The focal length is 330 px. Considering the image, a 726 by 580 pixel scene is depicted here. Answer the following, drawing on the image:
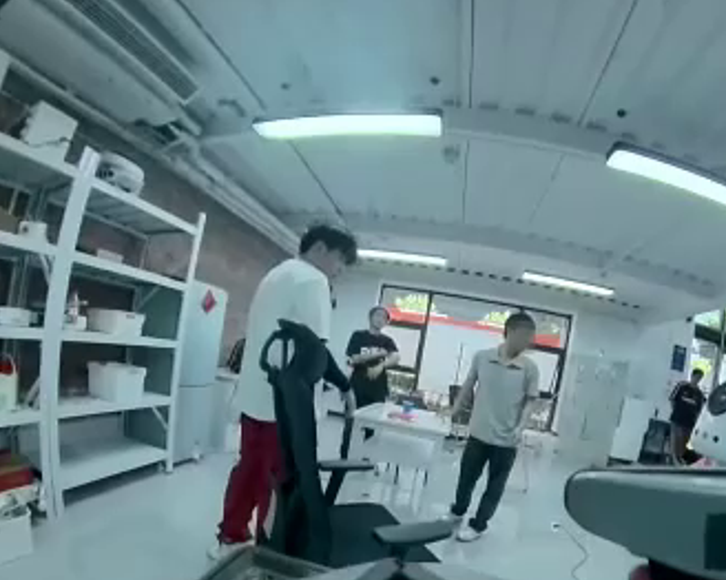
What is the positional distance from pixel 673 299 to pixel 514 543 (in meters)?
4.285

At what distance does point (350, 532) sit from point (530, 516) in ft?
7.291

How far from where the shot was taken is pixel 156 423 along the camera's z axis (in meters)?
2.275

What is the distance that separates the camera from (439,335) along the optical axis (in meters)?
5.211

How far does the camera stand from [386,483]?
8.548 ft

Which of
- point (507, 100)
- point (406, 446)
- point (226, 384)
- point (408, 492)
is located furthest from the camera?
point (226, 384)

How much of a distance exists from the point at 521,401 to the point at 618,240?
257.9 cm

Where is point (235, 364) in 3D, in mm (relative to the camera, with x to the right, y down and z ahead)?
(-1440, 775, 3608)

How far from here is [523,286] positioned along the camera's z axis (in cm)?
507.6

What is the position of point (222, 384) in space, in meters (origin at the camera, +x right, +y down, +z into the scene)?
(-1.356, 0.835, 3.000)

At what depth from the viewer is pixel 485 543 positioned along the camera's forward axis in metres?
1.745

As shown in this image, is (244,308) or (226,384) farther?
(244,308)

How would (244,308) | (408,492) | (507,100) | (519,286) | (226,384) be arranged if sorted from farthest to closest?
(519,286) > (244,308) > (226,384) > (408,492) > (507,100)

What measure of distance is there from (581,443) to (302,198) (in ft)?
18.010

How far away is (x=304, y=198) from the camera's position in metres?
4.203

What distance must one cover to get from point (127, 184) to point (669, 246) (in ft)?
15.510

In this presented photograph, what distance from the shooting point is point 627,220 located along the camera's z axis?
2.828m

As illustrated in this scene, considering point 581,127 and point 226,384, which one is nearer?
point 581,127

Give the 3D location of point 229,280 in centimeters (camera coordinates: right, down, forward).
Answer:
(-151.8, -15.9, 381.8)

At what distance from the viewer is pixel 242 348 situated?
12.119ft

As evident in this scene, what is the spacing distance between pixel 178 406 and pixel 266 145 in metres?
2.431

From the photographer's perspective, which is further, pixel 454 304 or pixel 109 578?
pixel 454 304

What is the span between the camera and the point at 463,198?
3477 millimetres
